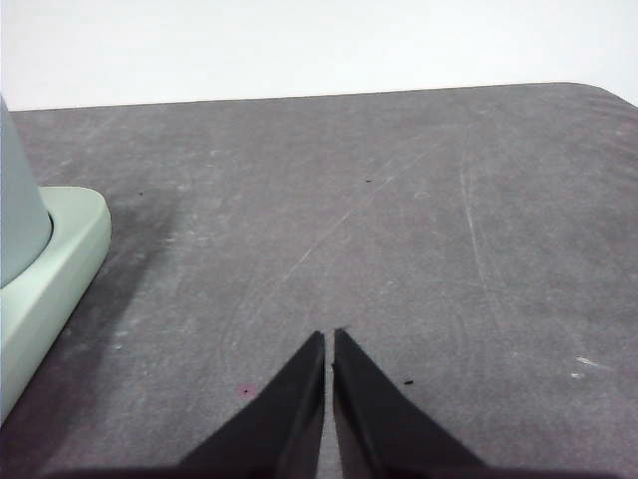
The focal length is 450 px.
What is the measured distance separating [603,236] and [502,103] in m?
0.334

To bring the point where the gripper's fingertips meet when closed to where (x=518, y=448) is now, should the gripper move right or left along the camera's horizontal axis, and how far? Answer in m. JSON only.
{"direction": "right", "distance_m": 0.091}

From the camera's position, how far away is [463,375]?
0.830 feet

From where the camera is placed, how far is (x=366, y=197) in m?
0.424

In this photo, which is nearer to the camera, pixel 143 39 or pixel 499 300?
pixel 499 300

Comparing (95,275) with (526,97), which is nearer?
(95,275)

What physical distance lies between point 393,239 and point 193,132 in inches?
13.25

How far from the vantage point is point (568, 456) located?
21.2 cm

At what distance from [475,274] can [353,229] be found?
0.106 m

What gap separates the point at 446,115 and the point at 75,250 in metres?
0.483

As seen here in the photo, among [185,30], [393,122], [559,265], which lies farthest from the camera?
[185,30]

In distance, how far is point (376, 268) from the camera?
1.096 feet

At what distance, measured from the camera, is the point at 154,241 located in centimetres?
37.2

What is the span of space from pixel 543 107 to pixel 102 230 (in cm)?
56.7

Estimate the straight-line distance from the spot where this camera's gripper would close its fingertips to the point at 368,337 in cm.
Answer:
16.0

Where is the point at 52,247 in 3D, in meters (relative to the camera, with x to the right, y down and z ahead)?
(-0.166, 0.006, 0.273)

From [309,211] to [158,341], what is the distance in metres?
0.178

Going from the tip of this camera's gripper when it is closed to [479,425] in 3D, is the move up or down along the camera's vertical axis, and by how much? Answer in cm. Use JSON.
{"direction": "down", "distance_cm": 6.5}

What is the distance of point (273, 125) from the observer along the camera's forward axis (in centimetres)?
59.2

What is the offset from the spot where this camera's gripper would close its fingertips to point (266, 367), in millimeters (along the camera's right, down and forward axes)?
(-36, 46, 138)

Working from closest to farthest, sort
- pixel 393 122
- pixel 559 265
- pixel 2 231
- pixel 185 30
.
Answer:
pixel 2 231, pixel 559 265, pixel 393 122, pixel 185 30

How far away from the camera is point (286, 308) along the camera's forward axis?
11.90 inches

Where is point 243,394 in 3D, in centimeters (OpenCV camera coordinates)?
(-4.6, 8.6, 24.7)

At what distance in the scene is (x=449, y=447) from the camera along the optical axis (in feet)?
0.231

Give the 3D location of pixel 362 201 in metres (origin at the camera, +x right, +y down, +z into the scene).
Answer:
(0.033, -0.034, 0.417)

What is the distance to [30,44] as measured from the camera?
2.079ft

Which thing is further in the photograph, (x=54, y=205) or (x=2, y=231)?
(x=54, y=205)
